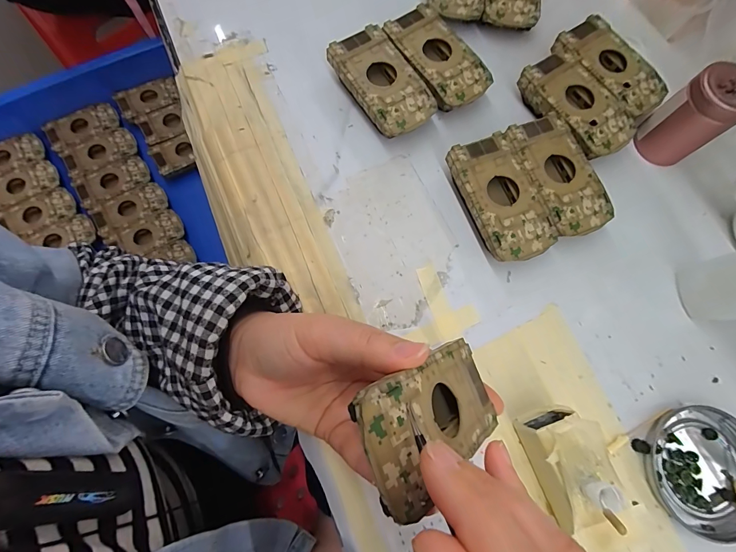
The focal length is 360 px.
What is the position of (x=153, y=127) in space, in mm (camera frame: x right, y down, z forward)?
(-322, -222, 535)

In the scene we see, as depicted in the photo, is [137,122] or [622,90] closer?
[622,90]

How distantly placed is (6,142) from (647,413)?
806 millimetres

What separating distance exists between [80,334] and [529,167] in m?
0.311

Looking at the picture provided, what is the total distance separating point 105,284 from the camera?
0.269m

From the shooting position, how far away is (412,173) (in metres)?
0.292

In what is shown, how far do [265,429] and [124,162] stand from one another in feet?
1.580

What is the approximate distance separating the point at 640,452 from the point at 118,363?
0.340 m

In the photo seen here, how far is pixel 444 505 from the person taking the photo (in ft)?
0.342

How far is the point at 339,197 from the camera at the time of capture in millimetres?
285

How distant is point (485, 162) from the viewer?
10.59 inches

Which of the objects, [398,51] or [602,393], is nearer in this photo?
[602,393]

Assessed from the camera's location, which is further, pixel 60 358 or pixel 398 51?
pixel 398 51

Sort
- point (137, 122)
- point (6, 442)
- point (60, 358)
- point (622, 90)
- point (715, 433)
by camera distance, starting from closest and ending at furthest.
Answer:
point (6, 442), point (60, 358), point (715, 433), point (622, 90), point (137, 122)

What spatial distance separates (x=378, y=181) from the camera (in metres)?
0.287

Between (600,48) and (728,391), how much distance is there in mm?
288

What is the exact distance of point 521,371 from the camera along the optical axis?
254 millimetres

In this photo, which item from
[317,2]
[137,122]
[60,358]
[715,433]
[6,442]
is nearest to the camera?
[6,442]

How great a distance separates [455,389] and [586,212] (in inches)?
7.10

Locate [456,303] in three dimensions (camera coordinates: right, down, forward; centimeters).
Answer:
(6.6, 2.1, 26.4)

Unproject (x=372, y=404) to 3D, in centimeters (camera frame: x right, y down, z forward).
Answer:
(0.2, 4.9, 13.6)

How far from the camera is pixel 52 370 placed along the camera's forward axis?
0.177 m

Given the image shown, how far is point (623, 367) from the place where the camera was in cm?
25.8
